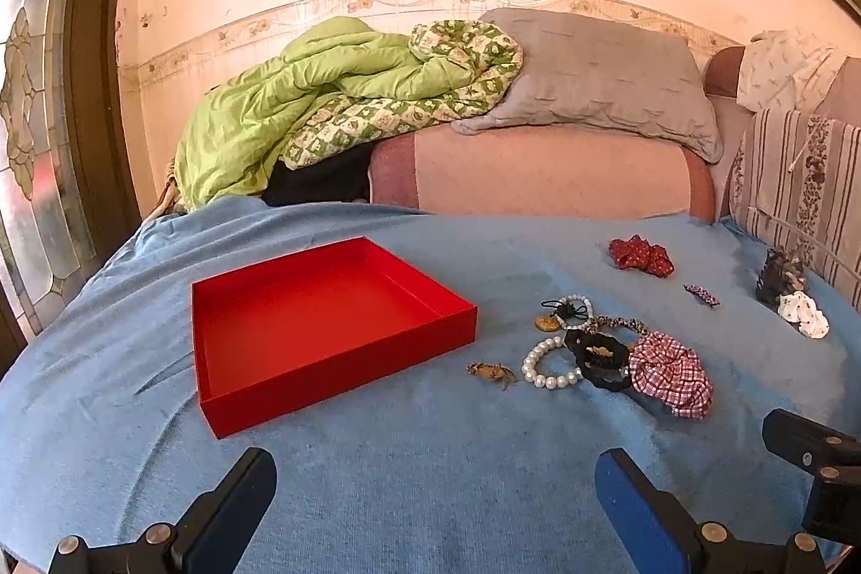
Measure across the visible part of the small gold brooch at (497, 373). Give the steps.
True size ≈ 4.0 cm
Endpoints: (470, 364), (517, 380)
Size in pixels = √((517 - 470)² + (380 - 364)²) = 50 px
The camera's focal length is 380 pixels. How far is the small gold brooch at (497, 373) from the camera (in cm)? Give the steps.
Distance from the camera = focal length × true size / size in pixels = 380 × 4.0 / 50 = 30.4 cm
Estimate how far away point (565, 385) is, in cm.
28.1
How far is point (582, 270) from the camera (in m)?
0.466
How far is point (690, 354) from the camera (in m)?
0.260
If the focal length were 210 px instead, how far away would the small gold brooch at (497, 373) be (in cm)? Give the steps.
Distance from the camera = focal length × true size / size in pixels = 210 × 4.0 / 50 = 16.8 cm
